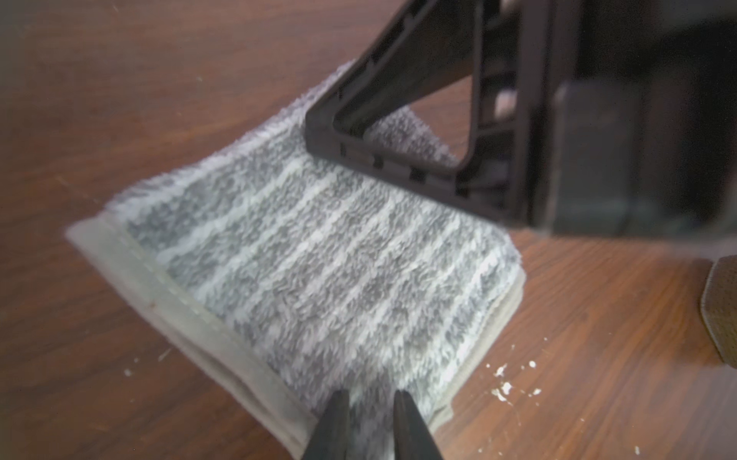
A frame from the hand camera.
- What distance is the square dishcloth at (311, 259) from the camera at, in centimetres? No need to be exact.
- approx. 11 centimetres
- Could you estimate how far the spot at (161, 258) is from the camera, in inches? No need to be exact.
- approx. 3 inches
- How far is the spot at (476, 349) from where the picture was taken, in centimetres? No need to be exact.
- approx. 13 centimetres
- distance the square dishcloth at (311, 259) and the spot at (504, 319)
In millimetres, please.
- approx. 110 millimetres
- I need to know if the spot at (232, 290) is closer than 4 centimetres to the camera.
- no
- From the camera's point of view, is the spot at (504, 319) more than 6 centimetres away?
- yes
